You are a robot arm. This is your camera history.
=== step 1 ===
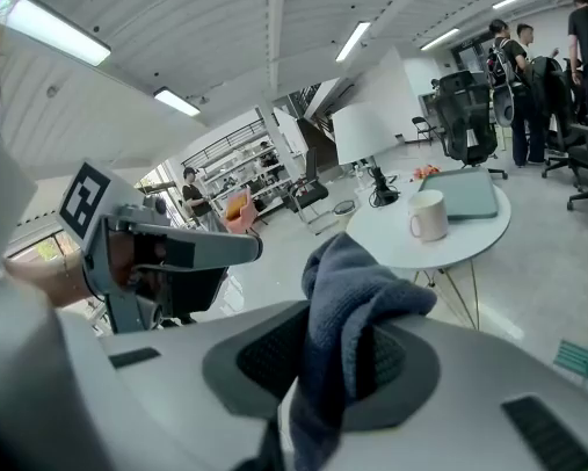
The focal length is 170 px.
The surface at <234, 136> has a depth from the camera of 13.6 feet.
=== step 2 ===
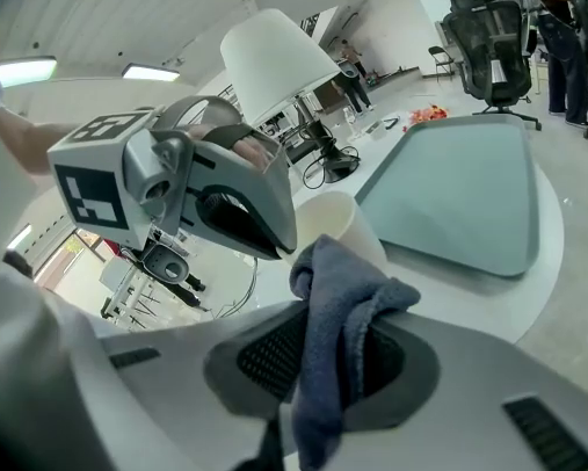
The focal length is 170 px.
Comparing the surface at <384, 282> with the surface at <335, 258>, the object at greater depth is the surface at <335, 258>.
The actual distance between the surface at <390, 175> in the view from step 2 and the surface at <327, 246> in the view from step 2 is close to 0.8 feet.
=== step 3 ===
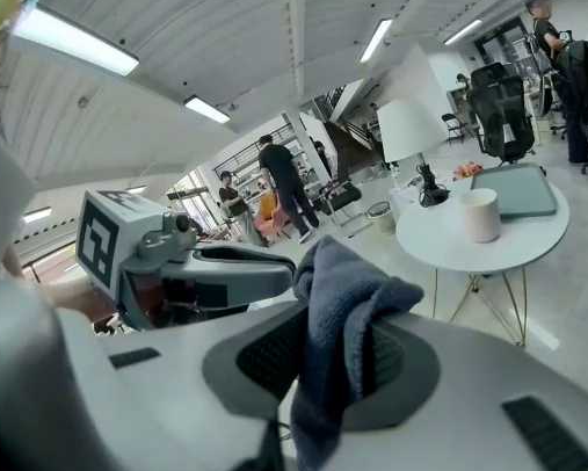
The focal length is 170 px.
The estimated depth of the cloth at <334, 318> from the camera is 0.3 feet.
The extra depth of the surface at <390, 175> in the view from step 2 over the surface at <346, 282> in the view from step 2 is 0.6 feet.
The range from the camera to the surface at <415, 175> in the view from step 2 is 0.7 feet.
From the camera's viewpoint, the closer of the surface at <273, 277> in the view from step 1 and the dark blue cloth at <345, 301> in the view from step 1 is the dark blue cloth at <345, 301> in the view from step 1.
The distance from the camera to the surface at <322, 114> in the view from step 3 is 16.5 feet.
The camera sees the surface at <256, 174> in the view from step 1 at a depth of 12.5 feet.
